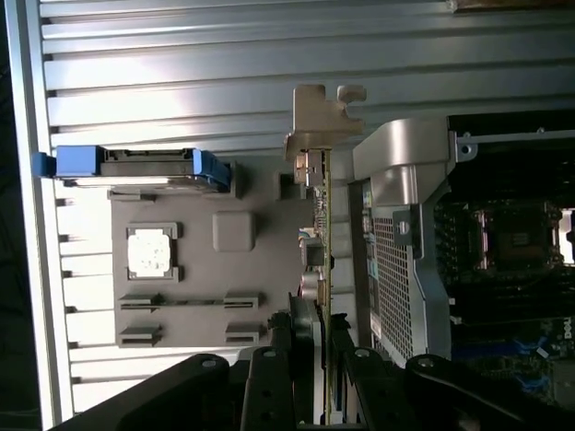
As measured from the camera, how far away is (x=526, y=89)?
402 millimetres

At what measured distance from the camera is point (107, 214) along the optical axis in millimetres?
397

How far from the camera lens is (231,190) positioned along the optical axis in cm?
35.5

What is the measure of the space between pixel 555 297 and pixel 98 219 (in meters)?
0.502

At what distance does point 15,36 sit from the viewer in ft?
1.301

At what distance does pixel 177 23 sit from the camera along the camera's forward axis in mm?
397

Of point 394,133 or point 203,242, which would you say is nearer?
point 394,133

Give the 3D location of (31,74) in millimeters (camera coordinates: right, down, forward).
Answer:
(-285, -158, 401)

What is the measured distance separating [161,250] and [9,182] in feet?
3.680

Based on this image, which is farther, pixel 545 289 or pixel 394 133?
pixel 545 289

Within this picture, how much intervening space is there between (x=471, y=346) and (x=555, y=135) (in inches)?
9.64

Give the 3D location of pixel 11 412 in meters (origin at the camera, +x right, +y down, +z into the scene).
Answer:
(-0.924, 0.659, 1.201)

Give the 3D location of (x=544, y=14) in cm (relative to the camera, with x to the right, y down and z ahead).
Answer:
(28.8, -22.6, 40.5)

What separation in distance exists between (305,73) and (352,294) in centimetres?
24.9

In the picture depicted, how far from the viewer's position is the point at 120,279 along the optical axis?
1.280 ft

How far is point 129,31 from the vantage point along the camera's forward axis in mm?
397

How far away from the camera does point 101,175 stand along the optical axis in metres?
0.245

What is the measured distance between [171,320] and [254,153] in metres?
0.205

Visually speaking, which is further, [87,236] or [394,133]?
[87,236]

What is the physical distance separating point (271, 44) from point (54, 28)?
240mm

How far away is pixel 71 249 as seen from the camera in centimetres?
39.8
